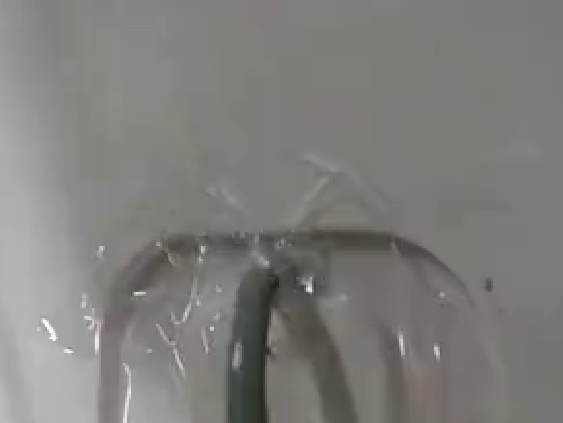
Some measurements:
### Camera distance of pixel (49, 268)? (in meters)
About 0.188 meters.

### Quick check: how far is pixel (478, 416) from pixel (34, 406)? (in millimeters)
About 110 millimeters.

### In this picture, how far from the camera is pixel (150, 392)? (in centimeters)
About 18.3 centimeters.

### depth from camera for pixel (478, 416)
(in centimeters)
About 16.6 centimeters.

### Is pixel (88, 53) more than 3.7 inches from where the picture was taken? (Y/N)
Y.

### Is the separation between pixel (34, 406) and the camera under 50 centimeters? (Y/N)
Y.

